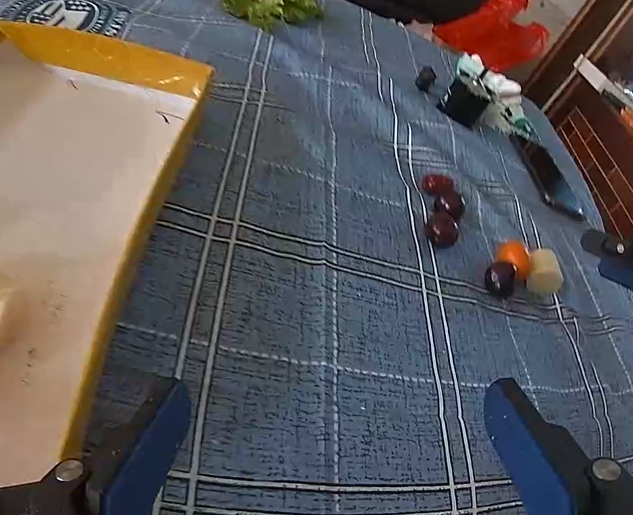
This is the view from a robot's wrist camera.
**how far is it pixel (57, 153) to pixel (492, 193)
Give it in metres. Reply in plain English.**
0.408 meters

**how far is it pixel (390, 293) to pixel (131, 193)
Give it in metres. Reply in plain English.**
0.183 meters

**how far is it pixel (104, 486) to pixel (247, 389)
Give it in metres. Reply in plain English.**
0.140 meters

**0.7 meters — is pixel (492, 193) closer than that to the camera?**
yes

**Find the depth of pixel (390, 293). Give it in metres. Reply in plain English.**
Roughly 0.279 meters from the viewpoint.

